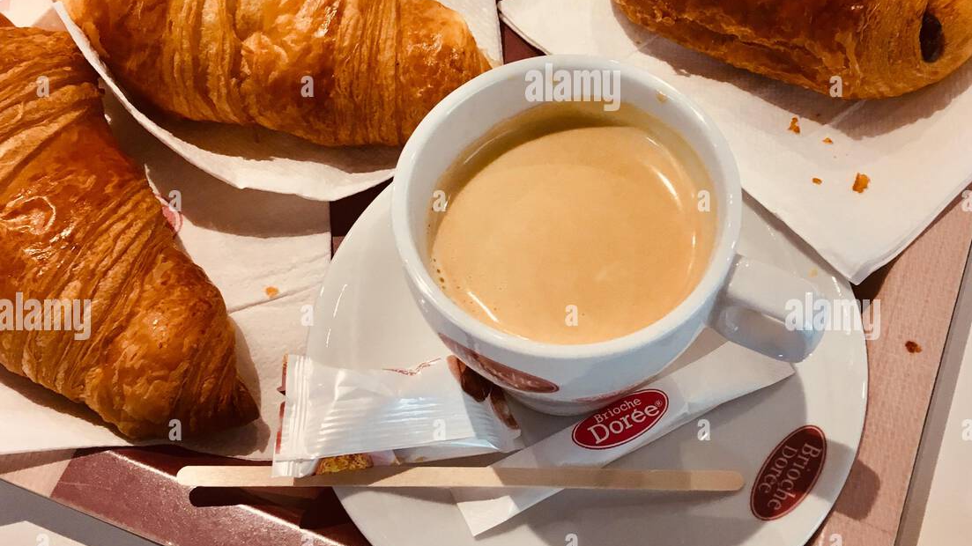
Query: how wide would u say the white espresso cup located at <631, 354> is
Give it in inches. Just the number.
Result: 3.3
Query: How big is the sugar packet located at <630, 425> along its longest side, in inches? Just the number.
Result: 3.6
